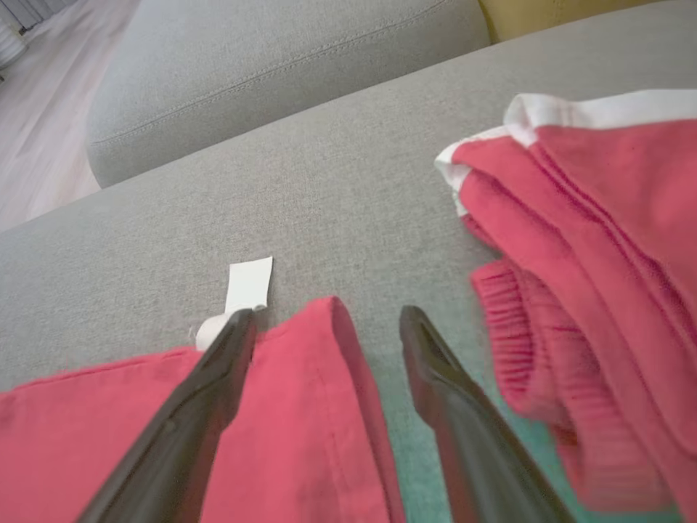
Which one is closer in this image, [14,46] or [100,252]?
[100,252]

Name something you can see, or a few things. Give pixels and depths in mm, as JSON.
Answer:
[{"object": "white tag", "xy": [248, 282], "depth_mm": 187}]

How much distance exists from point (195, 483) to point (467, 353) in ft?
0.363

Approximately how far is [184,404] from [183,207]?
0.688ft

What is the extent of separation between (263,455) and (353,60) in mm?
420

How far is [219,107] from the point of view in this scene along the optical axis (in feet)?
1.442

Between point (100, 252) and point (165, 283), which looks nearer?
point (165, 283)

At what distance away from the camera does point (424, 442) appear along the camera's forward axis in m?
0.128

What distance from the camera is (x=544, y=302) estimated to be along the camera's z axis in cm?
11.0

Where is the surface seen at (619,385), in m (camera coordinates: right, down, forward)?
(0.070, 0.032, 0.093)

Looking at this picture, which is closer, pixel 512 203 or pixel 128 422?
pixel 512 203

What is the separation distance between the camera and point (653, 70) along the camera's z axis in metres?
0.222

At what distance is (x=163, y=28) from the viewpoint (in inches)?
20.95

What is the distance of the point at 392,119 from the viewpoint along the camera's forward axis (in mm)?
248

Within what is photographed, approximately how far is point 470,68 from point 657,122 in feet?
0.536

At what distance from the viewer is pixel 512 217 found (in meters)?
0.123

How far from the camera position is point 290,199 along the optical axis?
8.67 inches

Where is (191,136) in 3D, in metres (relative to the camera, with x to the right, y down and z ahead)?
(-0.200, -0.159, 0.453)
